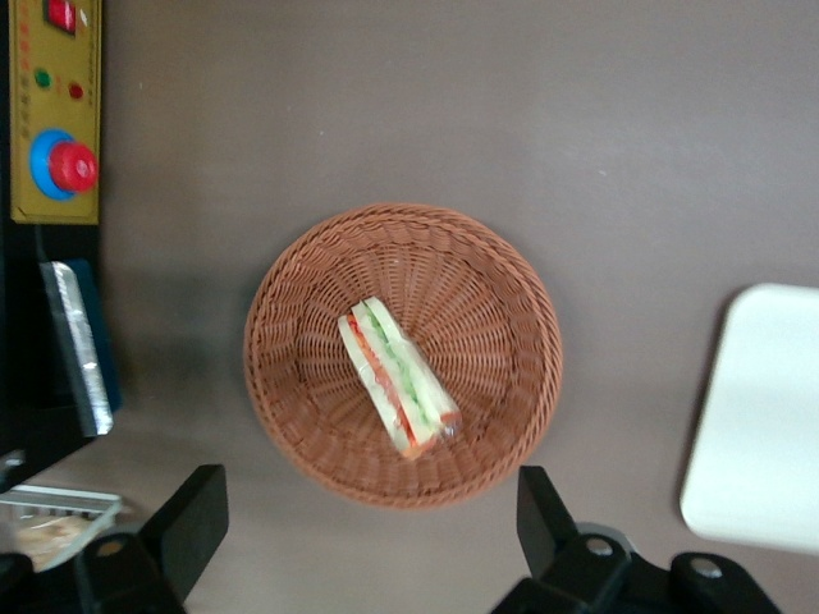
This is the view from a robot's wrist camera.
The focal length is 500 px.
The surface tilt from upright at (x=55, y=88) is 2 deg.
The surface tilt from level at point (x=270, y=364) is 61 deg.
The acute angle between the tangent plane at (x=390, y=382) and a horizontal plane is 43 deg.
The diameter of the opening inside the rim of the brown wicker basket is 272 millimeters.
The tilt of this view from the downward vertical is 12 deg.
